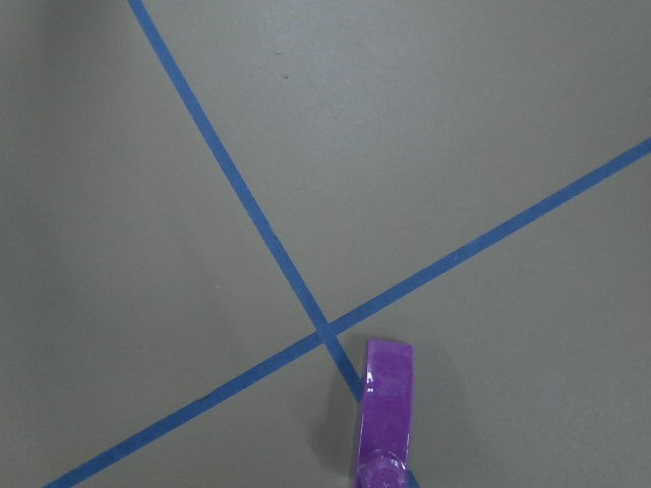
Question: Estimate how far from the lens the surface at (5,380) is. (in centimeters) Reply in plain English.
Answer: Seen from the camera, the surface at (5,380) lies at a depth of 33.3 cm.

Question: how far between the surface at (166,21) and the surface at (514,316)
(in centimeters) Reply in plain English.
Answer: The vector from the surface at (166,21) to the surface at (514,316) has a length of 35.2 cm.

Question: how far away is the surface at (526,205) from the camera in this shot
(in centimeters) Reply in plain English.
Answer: As far as I can tell, the surface at (526,205) is 35.1 cm from the camera.

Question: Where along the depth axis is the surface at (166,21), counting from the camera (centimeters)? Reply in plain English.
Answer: The surface at (166,21) appears at a camera distance of 37.9 cm.

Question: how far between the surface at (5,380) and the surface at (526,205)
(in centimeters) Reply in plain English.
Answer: The Euclidean distance from the surface at (5,380) to the surface at (526,205) measures 39.6 cm.

